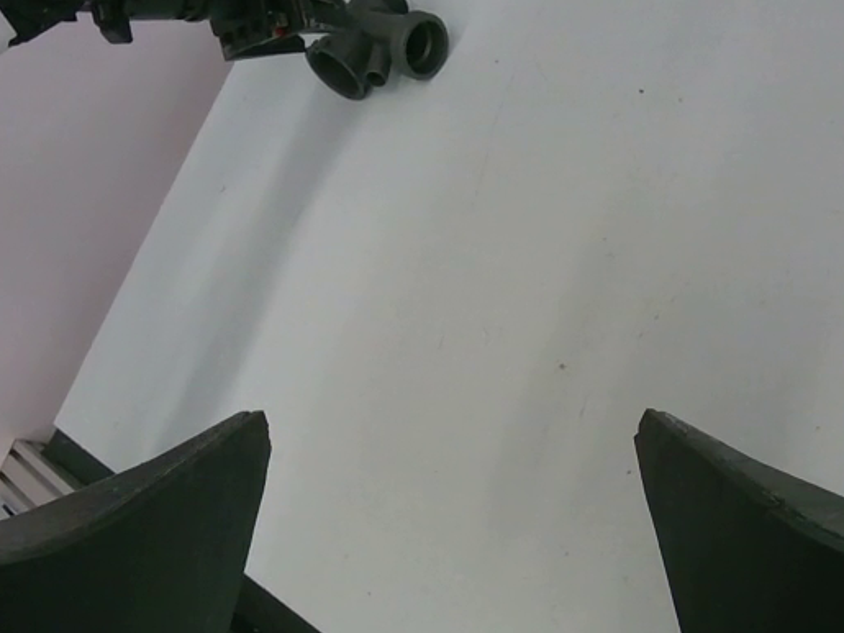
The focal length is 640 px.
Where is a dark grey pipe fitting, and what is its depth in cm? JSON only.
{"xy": [392, 36], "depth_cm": 57.9}
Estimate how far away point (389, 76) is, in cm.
65.5
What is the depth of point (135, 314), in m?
0.74
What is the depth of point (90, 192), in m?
0.75
